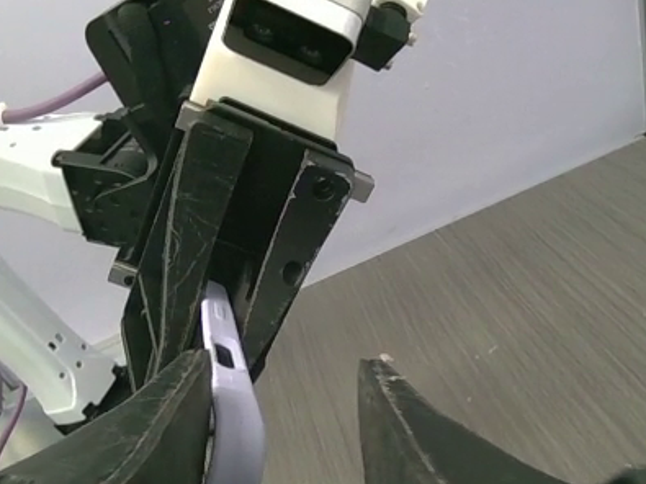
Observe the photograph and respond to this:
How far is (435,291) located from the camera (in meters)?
0.755

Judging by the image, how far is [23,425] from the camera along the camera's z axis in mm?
823

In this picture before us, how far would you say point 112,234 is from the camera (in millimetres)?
361

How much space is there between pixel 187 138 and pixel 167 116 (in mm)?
103

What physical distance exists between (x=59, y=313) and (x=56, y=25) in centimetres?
39.2

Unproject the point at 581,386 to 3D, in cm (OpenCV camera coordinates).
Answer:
(23.2, 13.1, 57.6)

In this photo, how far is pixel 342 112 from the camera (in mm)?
252

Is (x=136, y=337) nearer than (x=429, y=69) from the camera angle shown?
Yes

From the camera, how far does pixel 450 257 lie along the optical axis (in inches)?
31.53

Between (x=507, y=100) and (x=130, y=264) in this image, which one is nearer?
(x=130, y=264)

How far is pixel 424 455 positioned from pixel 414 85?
79.4 centimetres

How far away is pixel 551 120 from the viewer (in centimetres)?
90.2

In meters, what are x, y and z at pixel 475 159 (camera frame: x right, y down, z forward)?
(0.209, -0.112, 0.907)

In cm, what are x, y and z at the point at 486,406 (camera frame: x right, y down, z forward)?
(15.2, 15.4, 59.5)

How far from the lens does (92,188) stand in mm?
351

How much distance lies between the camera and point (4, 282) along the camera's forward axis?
0.508 meters

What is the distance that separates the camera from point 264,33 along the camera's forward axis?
0.224 meters

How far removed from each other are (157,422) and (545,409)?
0.537 m

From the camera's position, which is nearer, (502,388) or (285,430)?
(502,388)

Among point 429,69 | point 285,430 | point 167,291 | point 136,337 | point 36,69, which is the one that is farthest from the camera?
point 429,69

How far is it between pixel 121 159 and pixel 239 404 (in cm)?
23.9

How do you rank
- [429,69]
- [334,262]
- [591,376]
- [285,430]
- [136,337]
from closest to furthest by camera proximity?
[136,337]
[591,376]
[285,430]
[429,69]
[334,262]

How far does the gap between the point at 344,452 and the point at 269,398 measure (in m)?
0.129
